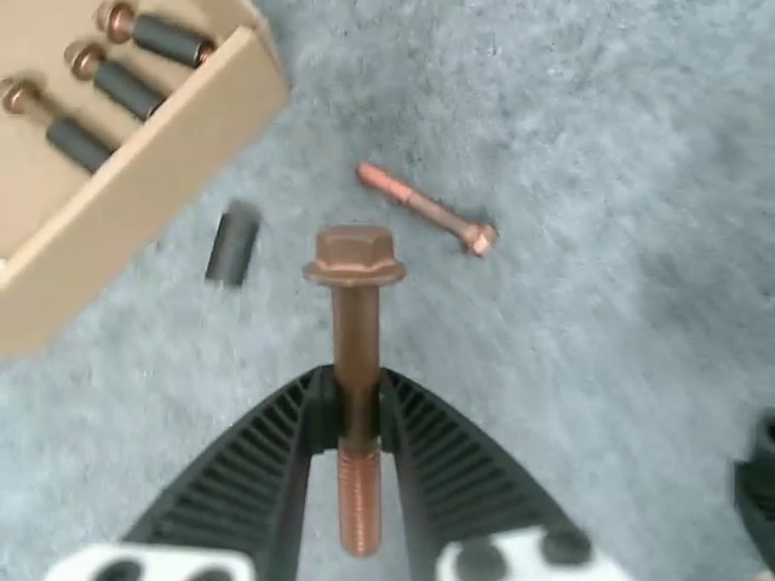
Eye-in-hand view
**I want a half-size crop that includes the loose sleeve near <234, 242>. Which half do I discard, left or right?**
Right.

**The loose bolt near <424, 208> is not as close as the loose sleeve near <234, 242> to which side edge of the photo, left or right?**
Left.

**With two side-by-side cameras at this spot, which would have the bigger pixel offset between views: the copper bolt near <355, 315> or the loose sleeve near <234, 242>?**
The copper bolt.

